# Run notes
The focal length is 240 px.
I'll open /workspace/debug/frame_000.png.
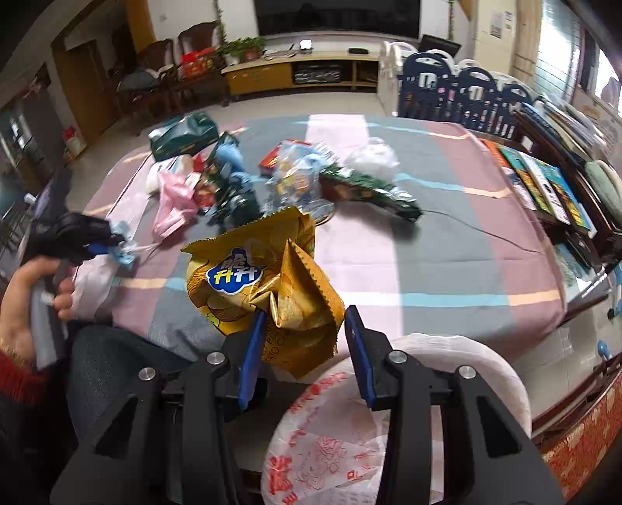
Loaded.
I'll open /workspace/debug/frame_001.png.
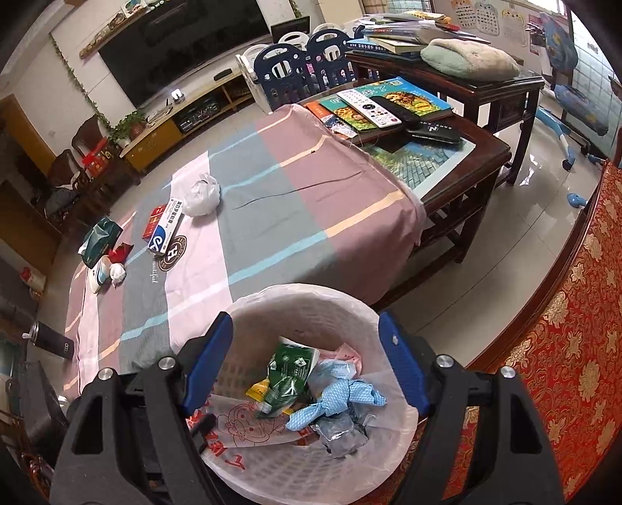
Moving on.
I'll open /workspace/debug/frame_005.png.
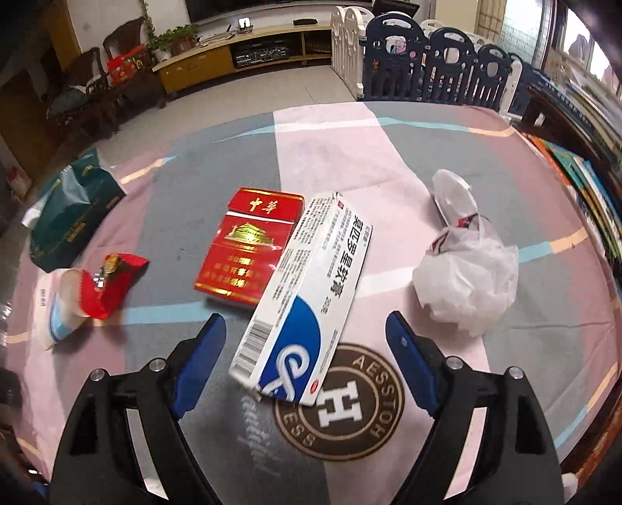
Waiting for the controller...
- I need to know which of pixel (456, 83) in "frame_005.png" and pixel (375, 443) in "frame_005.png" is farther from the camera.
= pixel (456, 83) in "frame_005.png"
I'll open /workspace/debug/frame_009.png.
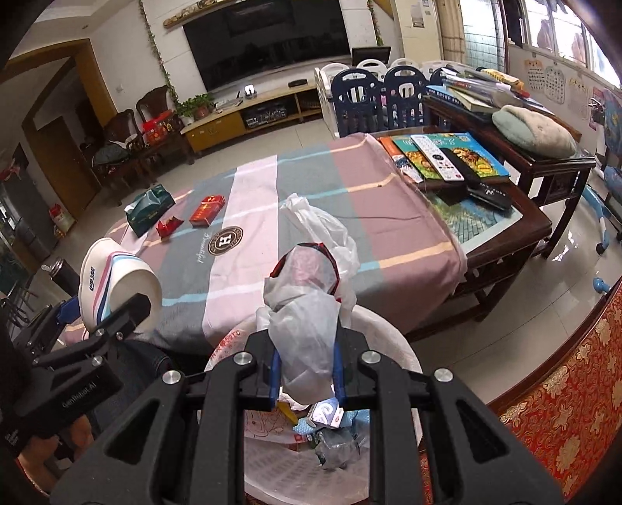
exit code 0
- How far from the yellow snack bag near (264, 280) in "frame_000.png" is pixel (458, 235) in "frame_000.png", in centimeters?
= 27.8
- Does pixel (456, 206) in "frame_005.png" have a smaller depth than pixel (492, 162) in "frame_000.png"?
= Yes
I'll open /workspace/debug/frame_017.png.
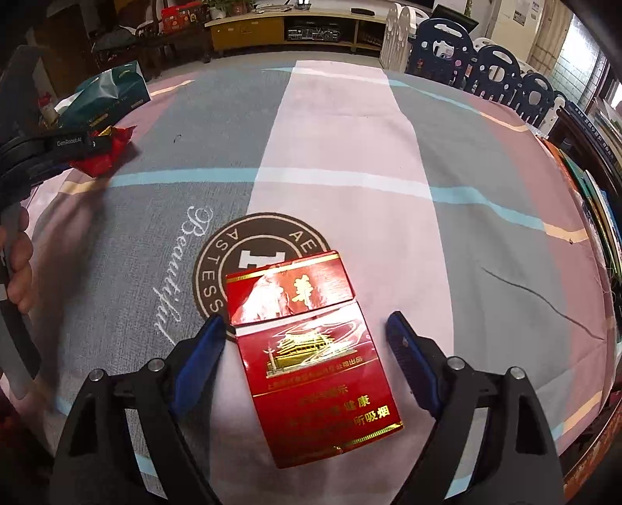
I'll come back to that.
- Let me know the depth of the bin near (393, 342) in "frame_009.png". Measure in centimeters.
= 25.7
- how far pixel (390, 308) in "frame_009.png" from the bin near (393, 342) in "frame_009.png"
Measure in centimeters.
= 8.6
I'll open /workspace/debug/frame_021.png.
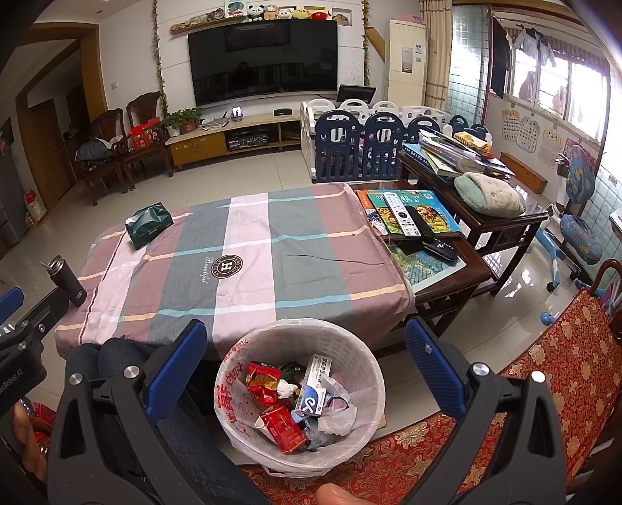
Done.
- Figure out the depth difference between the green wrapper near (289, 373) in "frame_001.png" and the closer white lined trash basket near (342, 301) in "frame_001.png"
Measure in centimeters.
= 4.0
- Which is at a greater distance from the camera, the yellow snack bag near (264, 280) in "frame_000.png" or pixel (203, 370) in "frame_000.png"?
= yellow snack bag near (264, 280) in "frame_000.png"
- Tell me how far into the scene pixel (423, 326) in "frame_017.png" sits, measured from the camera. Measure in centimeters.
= 11.6
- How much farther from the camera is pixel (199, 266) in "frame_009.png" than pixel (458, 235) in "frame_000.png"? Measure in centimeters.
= 15.2
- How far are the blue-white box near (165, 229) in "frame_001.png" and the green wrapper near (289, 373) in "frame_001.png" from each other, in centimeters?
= 36.4
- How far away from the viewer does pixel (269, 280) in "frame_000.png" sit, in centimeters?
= 12.8
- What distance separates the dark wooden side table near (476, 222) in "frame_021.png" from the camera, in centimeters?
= 56.7
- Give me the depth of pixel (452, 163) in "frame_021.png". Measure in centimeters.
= 65.8
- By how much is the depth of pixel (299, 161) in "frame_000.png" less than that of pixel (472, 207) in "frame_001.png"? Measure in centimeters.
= 14.0
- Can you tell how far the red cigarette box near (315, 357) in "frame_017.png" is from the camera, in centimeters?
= 9.3
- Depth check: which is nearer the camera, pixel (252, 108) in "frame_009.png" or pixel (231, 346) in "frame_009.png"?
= pixel (231, 346) in "frame_009.png"
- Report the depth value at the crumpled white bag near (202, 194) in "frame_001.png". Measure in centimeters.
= 39.7
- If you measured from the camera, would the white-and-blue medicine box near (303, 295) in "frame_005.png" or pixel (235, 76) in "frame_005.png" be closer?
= white-and-blue medicine box near (303, 295) in "frame_005.png"
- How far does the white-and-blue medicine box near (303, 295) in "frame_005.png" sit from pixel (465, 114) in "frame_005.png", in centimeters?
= 40.0
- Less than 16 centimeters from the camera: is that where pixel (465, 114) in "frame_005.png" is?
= No
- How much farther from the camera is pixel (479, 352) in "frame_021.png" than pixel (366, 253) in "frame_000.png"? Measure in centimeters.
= 49.2
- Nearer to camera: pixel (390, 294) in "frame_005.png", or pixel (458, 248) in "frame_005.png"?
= pixel (458, 248) in "frame_005.png"
